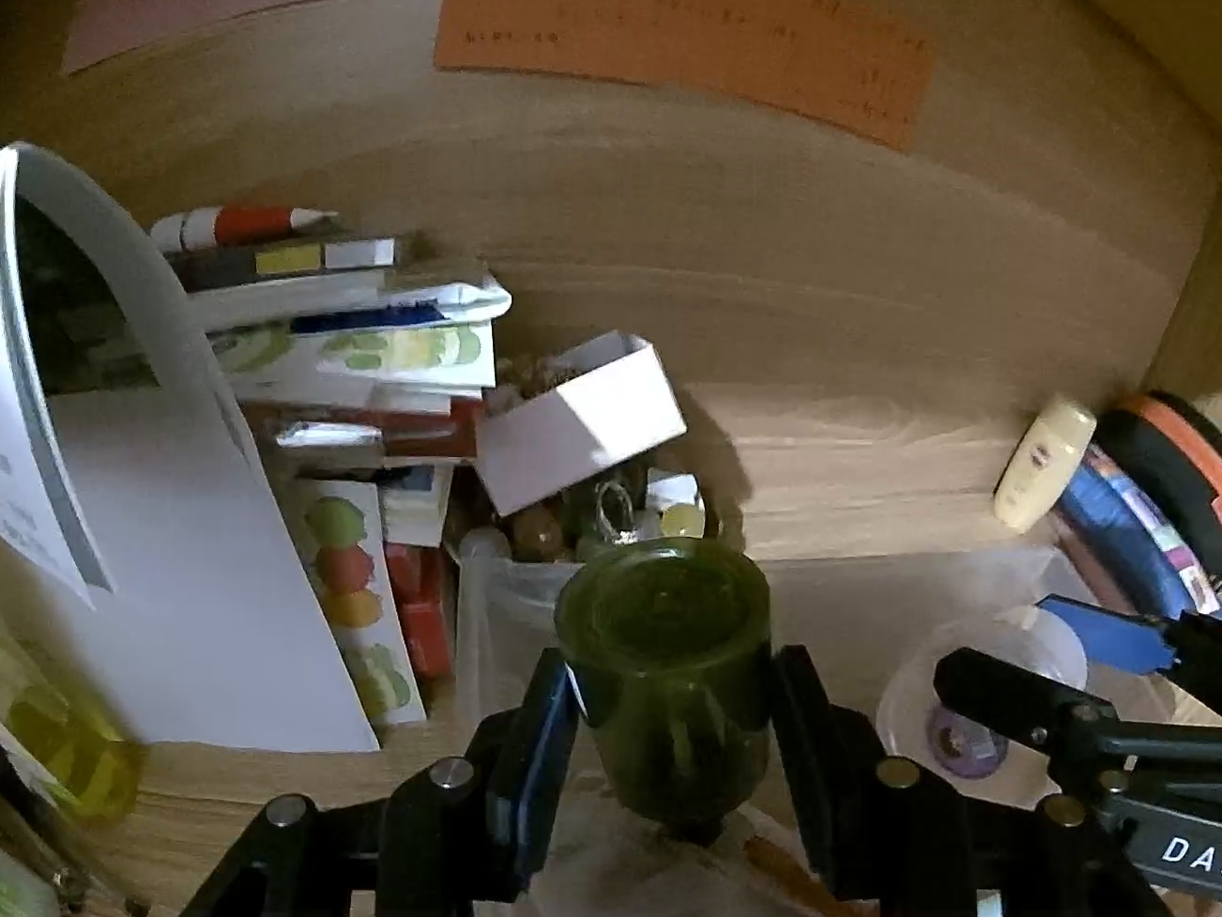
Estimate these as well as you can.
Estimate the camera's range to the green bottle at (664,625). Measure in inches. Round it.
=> 4 inches
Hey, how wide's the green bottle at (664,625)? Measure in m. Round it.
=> 0.04 meters
